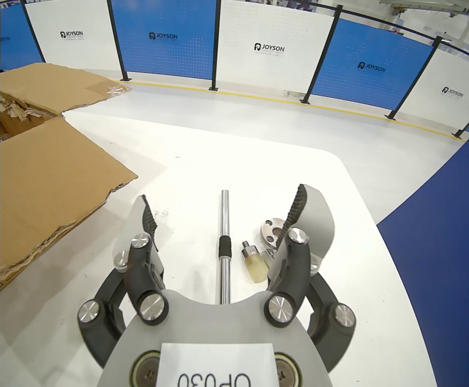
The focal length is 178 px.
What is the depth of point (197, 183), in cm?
37.0
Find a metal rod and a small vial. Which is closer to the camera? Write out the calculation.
Metal rod: pixel (225, 219), depth ≈ 31.2 cm
Small vial: pixel (253, 262), depth ≈ 25.1 cm
Depths: 25.1 < 31.2
Closer: small vial
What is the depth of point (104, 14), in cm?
216.8
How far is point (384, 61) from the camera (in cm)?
203.8
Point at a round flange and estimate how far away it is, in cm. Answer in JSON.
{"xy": [270, 229], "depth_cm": 28.5}
